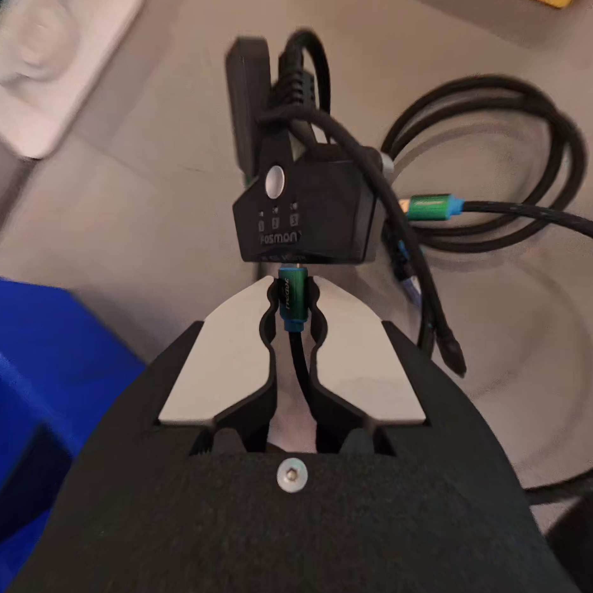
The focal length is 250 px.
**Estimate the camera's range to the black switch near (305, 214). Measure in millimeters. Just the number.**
98

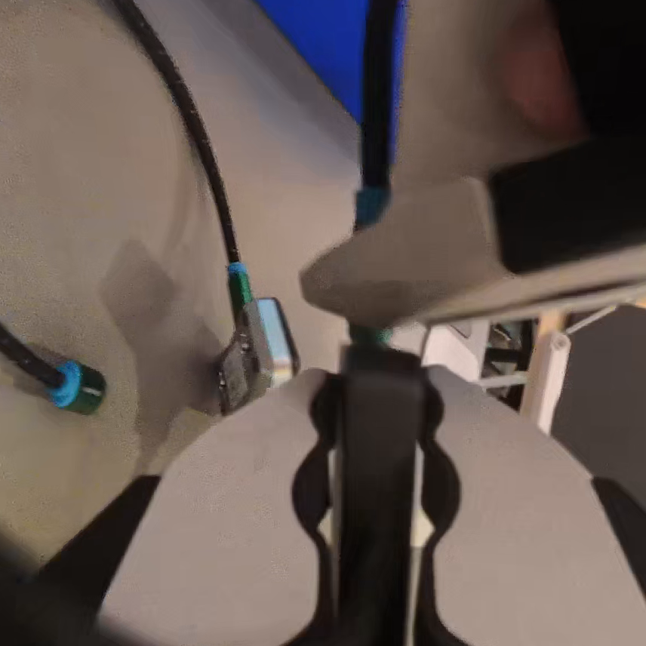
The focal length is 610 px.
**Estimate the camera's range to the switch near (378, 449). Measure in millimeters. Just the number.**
98

